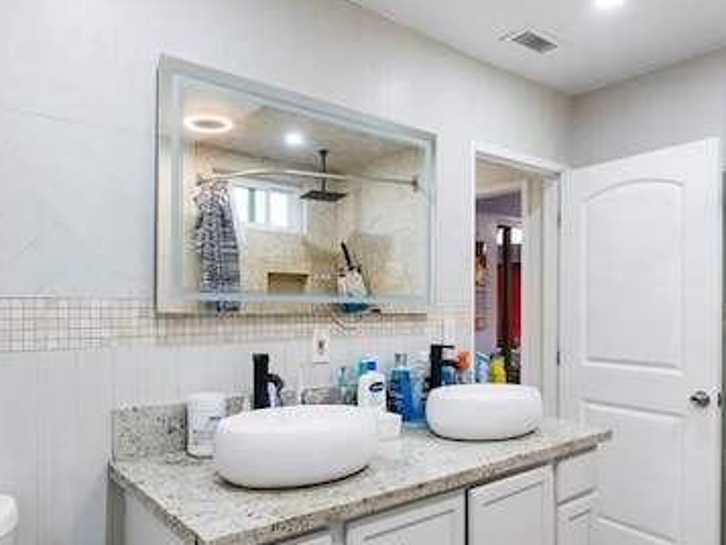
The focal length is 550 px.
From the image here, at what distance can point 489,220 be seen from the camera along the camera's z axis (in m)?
5.08

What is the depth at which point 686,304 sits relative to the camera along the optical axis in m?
2.43

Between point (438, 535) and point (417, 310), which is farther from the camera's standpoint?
point (417, 310)

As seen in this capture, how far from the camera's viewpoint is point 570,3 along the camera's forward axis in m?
2.18

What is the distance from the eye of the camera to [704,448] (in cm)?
234

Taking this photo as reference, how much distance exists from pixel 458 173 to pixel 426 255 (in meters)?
0.43

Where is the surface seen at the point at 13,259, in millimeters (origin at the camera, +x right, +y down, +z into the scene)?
(-854, -31, 1279)

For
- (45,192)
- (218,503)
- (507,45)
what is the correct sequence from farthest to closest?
(507,45) → (45,192) → (218,503)

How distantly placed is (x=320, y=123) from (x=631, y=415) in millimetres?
1901

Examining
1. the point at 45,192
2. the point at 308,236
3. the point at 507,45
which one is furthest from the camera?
the point at 507,45

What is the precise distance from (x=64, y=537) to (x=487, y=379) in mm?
1622

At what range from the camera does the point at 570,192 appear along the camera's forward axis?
2897 mm

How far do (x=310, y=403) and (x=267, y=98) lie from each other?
992mm

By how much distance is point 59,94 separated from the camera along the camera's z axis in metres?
1.38

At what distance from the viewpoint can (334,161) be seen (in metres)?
1.96

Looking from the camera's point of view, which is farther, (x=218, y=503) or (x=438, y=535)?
(x=438, y=535)

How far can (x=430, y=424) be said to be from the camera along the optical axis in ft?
5.83

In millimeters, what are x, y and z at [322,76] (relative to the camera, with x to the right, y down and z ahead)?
(-152, -671, 1967)

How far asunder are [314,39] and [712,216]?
1.72 m

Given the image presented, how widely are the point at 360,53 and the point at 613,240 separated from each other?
57.8 inches

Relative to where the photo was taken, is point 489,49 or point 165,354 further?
point 489,49

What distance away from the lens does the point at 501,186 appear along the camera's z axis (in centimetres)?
333

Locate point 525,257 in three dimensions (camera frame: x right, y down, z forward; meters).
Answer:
(0.86, -0.07, 3.10)
